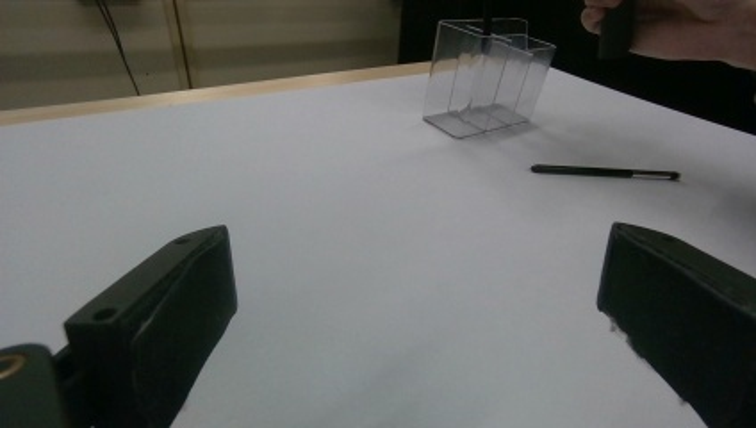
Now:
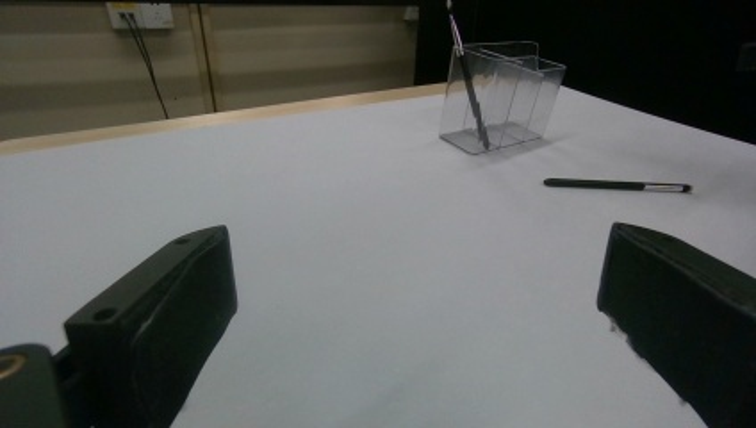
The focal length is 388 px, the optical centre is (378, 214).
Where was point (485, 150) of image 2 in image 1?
[470, 134]
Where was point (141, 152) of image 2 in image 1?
[98, 133]
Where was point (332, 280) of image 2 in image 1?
[305, 278]
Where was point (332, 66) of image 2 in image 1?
[314, 42]
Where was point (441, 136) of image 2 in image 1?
[425, 118]
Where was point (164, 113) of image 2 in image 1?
[135, 89]
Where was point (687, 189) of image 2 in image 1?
[675, 177]
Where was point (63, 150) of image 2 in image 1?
[5, 130]
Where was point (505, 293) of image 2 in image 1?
[491, 290]
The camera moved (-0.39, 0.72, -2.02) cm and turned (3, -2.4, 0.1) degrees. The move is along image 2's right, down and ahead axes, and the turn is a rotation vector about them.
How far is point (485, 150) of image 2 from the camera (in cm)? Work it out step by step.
Match in image 1: (470, 134)
Lens distortion: small
Without the rotation = (470, 134) rotated by (-3, 2.4, -0.1) degrees = (486, 154)
Shift in y = 154 - 150 = 4 px, too small to triangulate
Depth by eye ~ 42.1 cm
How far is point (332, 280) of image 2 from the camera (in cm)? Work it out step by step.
Match in image 1: (305, 278)
Lens distortion: small
Without the rotation = (305, 278) rotated by (-3, 2.4, -0.1) degrees = (321, 299)
Shift in y = 299 - 280 = 19 px
Pixels from centre = 299 - 214 = 85 px
Depth = (focal length * move down - pixels from centre * move ahead) / shift = (388 * 0.72 - 85 * (-2.02)) / 19 = (279.36 - (-171.7)) / 19 = 451.06 / 19 = 23.7 cm
